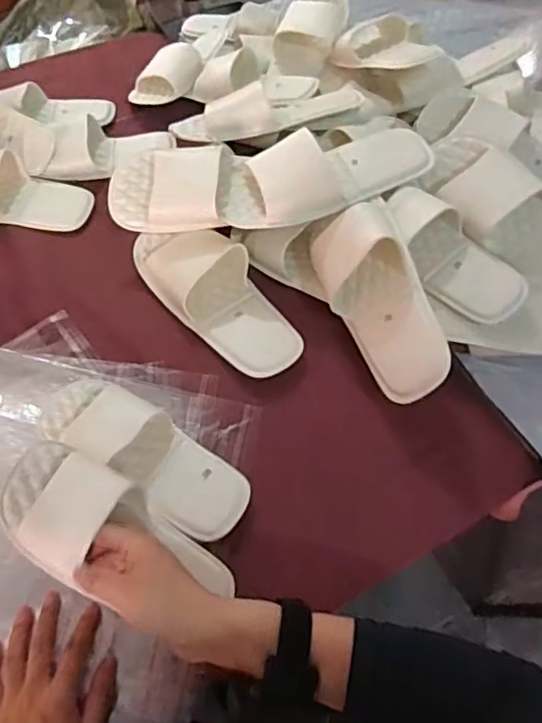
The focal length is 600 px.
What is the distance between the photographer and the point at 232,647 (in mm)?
411

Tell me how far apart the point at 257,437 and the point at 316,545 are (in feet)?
0.382

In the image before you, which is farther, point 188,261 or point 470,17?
point 470,17

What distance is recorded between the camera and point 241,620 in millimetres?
416

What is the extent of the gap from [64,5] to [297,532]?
1.232 metres

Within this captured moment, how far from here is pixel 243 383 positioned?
66.0 cm

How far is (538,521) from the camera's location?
1.147 meters

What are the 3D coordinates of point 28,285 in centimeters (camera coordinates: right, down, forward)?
(-30.0, -9.5, 71.3)

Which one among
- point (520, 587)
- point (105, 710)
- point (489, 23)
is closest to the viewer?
point (105, 710)

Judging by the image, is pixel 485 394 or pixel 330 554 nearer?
pixel 330 554

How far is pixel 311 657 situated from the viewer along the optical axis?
1.370 feet

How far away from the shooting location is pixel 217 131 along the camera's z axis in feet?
2.436

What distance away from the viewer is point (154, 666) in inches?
20.71

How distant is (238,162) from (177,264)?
5.99 inches

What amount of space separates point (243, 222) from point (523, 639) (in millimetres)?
871

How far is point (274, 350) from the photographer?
675mm

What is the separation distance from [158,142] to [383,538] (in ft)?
1.953

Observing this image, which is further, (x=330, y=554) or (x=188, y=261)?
(x=188, y=261)

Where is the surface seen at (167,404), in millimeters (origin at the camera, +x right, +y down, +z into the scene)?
(-113, 45, 645)

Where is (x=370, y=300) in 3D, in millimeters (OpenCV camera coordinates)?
(109, -70, 666)

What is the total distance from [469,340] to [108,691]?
1.588ft

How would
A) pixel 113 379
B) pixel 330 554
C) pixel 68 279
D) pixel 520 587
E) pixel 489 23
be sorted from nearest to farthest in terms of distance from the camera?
1. pixel 330 554
2. pixel 113 379
3. pixel 68 279
4. pixel 489 23
5. pixel 520 587

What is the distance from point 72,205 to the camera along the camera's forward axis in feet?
2.569
